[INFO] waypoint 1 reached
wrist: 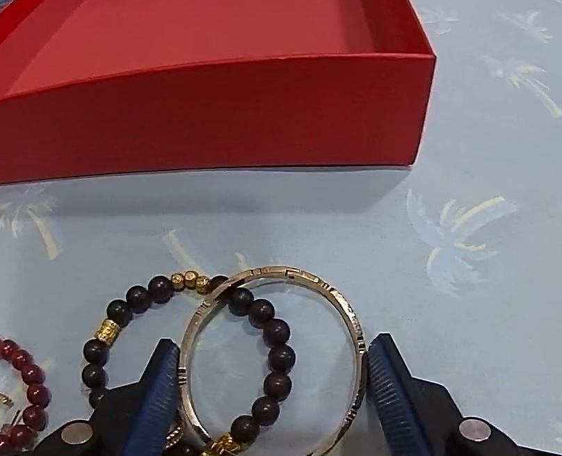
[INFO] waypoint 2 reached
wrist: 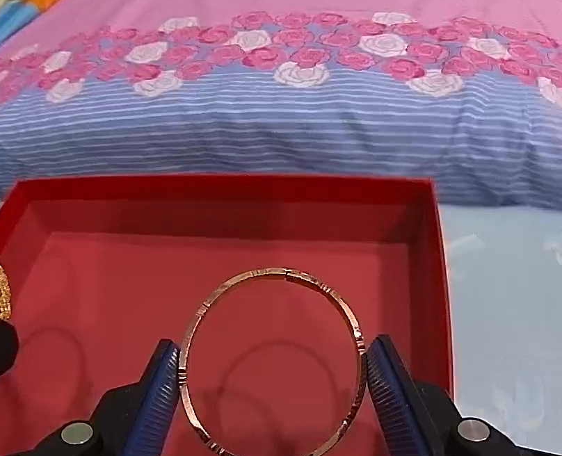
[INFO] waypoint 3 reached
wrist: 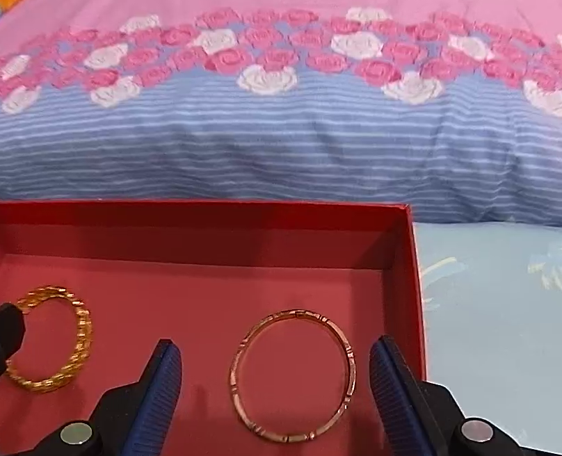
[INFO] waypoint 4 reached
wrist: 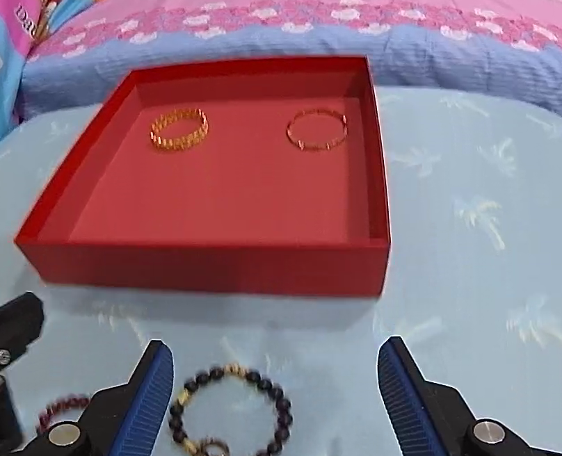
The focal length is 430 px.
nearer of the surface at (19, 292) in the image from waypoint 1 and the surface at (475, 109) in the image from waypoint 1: surface at (19, 292) in the image from waypoint 1
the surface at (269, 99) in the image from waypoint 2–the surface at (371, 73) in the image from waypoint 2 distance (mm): 73
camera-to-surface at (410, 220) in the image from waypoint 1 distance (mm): 150
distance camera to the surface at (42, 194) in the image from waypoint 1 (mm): 172
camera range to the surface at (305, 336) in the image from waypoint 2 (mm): 198
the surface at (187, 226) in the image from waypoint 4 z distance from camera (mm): 309
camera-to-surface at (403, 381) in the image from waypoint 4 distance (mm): 94
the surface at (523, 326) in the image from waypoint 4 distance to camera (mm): 228
